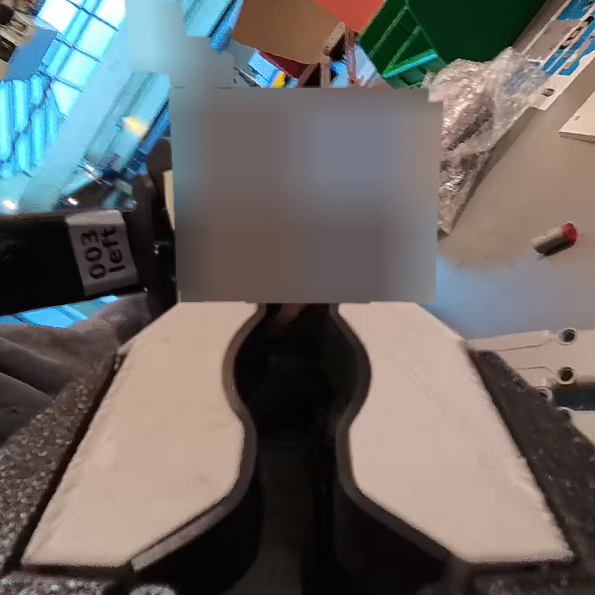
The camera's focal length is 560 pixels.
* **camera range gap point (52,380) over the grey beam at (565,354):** 215 mm
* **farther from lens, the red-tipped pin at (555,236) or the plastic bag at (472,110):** The plastic bag
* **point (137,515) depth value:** 68 mm
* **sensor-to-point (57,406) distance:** 84 mm
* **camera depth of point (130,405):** 84 mm
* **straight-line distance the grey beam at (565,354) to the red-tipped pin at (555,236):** 85 mm
